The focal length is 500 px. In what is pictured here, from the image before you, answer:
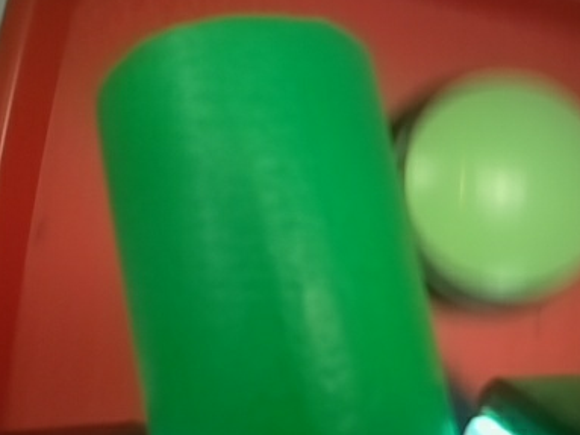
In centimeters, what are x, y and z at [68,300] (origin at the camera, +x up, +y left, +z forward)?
(-2.8, 7.6, 17.0)

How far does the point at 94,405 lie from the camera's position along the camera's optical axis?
0.547ft

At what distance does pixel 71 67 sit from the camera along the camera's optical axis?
0.17m

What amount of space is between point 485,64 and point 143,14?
0.12 meters

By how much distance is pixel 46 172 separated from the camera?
0.17 metres

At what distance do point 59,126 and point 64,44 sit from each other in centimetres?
2.7

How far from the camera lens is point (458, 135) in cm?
15.1

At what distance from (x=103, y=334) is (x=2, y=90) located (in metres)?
0.08

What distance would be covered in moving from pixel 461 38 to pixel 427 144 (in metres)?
0.06

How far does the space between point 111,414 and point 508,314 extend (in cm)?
14.4

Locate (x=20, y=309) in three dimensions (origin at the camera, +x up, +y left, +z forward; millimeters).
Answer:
(-31, 92, 169)

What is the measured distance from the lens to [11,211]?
0.16 metres

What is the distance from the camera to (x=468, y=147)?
0.494 feet

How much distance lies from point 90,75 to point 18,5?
0.03 meters

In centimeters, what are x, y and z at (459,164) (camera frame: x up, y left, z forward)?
(1.6, -5.1, 15.0)

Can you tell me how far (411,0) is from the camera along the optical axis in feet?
0.60

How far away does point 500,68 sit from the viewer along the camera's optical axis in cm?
18.1

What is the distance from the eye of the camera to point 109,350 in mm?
169
